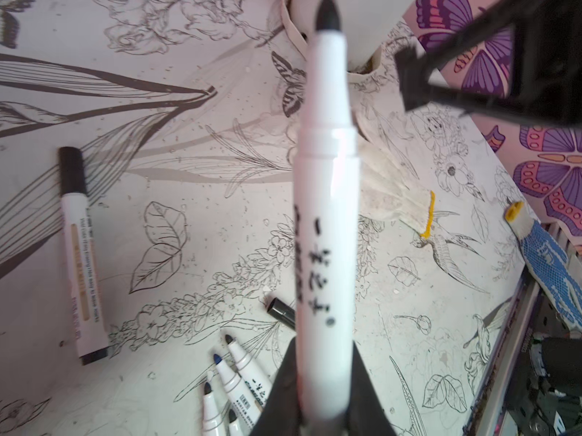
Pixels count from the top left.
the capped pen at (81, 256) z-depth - 15.7cm
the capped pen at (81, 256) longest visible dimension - 13.7cm
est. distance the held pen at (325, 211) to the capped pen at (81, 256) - 19.2cm
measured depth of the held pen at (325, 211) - 4.6cm
